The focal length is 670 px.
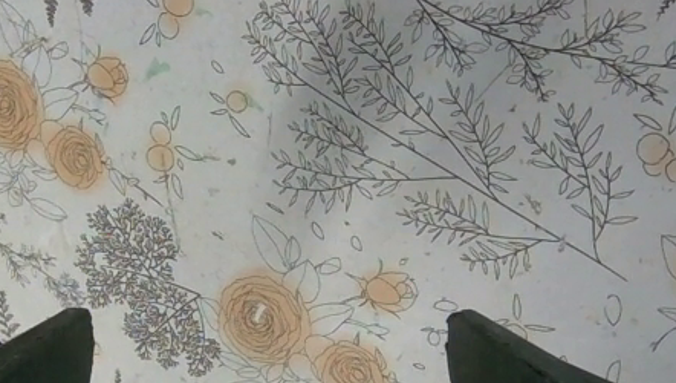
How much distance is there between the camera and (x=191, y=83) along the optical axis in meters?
0.255

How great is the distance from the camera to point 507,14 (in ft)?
0.716

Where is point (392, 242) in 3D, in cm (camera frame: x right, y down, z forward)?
(1.9, 1.9, 24.6)

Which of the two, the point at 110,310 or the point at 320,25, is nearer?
the point at 320,25

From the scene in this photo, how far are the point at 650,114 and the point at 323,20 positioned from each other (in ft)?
0.355

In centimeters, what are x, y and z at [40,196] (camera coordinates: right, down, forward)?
(-13.5, 0.2, 28.8)

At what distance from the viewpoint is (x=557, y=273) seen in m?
0.231

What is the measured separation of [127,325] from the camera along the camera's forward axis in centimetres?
29.1

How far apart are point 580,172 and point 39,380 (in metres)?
0.177

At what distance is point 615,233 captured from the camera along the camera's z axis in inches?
8.80

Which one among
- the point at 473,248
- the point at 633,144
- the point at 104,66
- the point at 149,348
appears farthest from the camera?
the point at 149,348

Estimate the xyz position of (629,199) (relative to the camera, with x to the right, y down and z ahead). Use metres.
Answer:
(0.092, 0.003, 0.220)

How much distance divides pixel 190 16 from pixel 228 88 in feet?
0.098

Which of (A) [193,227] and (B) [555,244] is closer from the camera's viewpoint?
(B) [555,244]

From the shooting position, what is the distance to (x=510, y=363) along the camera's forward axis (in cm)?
11.0

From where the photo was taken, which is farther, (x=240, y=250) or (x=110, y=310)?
(x=110, y=310)

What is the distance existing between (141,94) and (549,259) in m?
0.165

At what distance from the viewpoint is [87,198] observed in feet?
0.921

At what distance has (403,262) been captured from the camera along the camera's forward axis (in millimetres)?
246

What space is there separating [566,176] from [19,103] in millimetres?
223

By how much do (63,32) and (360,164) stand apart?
0.134 meters

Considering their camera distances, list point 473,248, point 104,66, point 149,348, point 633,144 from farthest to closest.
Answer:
point 149,348
point 104,66
point 473,248
point 633,144

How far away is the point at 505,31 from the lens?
0.720 feet
